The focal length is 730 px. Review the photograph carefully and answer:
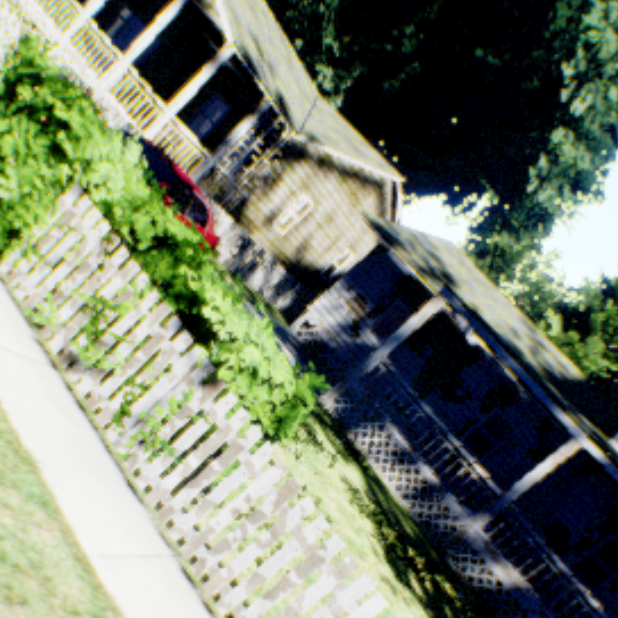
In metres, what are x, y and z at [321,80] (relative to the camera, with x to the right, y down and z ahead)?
(0.80, -15.70, 56.42)

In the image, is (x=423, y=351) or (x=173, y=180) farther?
(x=423, y=351)

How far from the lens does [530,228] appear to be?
63.8 metres

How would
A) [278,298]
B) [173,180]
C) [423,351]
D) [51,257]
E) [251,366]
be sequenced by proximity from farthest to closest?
[278,298], [423,351], [173,180], [51,257], [251,366]

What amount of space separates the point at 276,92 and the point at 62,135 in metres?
16.2

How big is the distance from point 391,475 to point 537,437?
16.5ft

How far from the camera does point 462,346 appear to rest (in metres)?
23.8

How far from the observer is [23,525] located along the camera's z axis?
444cm

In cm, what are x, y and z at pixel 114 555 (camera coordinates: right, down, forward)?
(-143, 181, 504)

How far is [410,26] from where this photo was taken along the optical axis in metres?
54.6

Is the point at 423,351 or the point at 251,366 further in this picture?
the point at 423,351

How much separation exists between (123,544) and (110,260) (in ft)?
9.64

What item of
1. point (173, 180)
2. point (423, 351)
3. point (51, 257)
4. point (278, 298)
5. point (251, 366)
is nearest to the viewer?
point (251, 366)

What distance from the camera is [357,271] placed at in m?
26.1

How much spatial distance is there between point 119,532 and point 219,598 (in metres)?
1.27

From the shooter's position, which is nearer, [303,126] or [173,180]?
[173,180]

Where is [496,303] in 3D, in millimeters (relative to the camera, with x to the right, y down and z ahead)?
(6850, 27, 27376)

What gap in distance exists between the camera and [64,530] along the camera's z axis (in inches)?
188

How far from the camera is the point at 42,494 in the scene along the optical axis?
491 cm

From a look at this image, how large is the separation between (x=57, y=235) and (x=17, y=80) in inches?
85.8

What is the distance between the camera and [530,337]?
2659 centimetres

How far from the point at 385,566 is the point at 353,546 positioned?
1.06 m

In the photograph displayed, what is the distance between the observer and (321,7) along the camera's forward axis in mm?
55945
